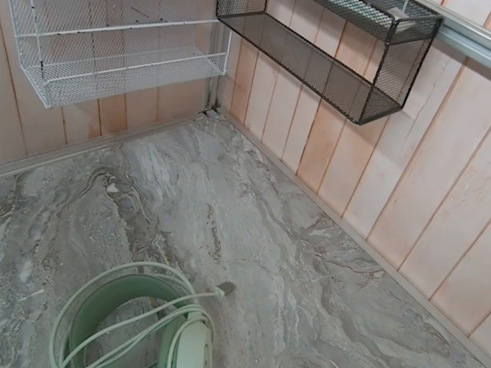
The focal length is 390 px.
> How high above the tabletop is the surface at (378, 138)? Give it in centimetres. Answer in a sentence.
Measured up from the tabletop, the surface at (378, 138) is at 16.2 cm.
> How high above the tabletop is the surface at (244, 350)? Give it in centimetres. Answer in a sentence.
Relative to the tabletop, the height of the surface at (244, 350) is 0.0 cm.
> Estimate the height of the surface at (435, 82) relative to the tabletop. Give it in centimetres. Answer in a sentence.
The surface at (435, 82) is 28.9 cm above the tabletop.
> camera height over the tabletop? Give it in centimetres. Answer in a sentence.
The camera is 50.7 cm above the tabletop.
